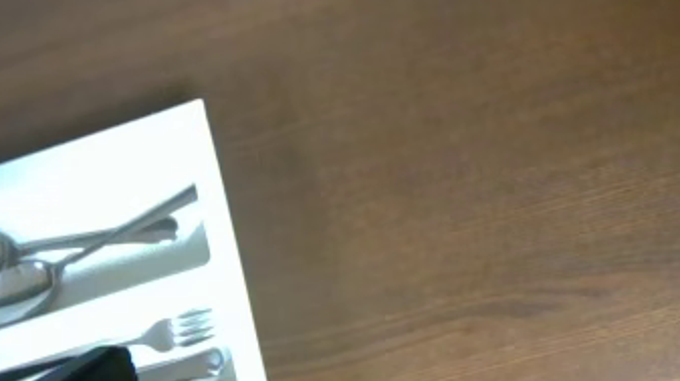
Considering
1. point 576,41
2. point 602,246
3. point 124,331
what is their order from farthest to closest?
point 124,331, point 576,41, point 602,246

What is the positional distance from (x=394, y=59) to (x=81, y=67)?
0.260 metres

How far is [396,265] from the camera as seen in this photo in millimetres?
475

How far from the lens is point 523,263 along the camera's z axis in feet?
1.483

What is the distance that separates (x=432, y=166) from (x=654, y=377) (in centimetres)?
21.0

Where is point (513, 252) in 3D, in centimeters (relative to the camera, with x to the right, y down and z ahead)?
(12.3, 4.4, 45.5)

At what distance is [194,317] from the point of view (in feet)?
1.643

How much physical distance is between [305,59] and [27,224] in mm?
246

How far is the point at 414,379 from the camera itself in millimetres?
458

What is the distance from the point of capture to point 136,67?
0.556m

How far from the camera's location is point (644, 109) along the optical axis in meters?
0.448

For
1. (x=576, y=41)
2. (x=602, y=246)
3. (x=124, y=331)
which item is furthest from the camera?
(x=124, y=331)

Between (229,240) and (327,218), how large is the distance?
76 millimetres

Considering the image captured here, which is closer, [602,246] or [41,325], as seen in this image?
[602,246]

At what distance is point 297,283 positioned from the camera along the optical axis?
1.611ft

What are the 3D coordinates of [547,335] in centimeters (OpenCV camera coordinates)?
(14.3, 10.0, 44.0)

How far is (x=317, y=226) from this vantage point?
1.623 ft

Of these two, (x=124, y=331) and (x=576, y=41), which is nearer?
(x=576, y=41)

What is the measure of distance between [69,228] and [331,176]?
0.205 m

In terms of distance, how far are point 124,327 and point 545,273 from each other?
0.301 meters

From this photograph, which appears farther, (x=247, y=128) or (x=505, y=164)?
(x=247, y=128)

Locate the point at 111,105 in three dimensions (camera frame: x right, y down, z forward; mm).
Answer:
(-179, -69, 556)

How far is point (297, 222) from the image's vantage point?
499 mm
